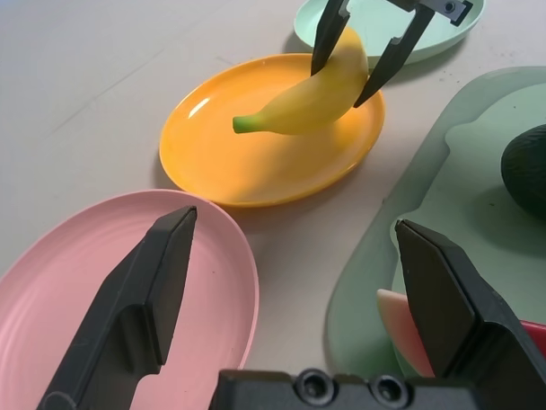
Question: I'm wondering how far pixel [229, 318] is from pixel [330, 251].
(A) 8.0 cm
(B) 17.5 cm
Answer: A

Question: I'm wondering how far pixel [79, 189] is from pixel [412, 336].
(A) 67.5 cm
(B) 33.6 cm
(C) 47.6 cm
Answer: B

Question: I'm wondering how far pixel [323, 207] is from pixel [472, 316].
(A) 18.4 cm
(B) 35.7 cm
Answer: A

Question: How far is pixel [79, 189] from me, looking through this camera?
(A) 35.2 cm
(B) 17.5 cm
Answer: A

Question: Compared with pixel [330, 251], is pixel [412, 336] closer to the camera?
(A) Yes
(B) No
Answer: A

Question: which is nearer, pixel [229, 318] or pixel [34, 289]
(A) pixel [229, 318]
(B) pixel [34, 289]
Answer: A

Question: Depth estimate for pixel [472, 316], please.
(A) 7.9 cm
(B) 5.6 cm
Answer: A

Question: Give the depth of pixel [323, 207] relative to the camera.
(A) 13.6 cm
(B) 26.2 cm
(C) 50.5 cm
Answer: B

